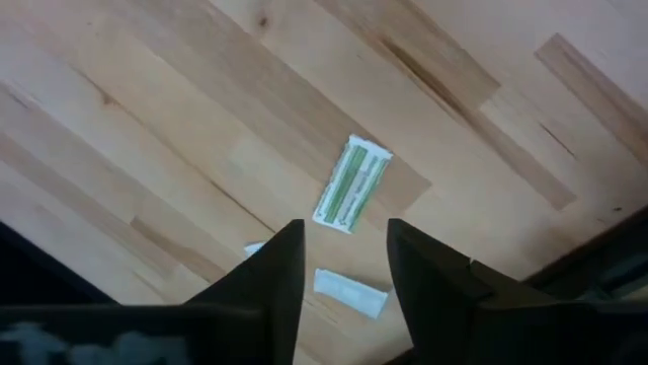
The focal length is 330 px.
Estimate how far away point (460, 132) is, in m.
0.164
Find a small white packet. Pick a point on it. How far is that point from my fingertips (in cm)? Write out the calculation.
Where the fingertips would meet: at (354, 239), depth ≈ 10.9 cm
Small white packet: at (356, 294), depth ≈ 22.4 cm
Ahead = object depth - fingertip depth = 22.4 - 10.9 = 11.5 cm
Right of the fingertips ≈ 1.3 cm
Down from the fingertips ≈ 5.7 cm
Straight-line distance = sqrt(ahead^2 + right^2 + down^2) = sqrt(11.5^2 + 1.3^2 + 5.7^2) = 12.9 cm
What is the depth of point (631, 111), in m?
0.143
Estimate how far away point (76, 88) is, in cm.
20.9
